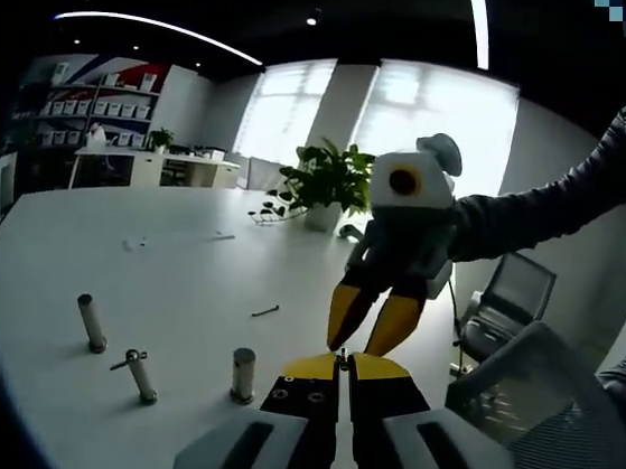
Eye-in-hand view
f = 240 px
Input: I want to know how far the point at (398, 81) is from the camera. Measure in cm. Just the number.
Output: 236.0
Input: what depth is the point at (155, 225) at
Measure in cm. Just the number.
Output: 51.7
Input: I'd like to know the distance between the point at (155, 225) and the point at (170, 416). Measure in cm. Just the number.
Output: 50.5
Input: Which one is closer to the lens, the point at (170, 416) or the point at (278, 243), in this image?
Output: point at (170, 416)
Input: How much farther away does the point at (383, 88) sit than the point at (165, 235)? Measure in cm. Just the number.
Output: 199.7
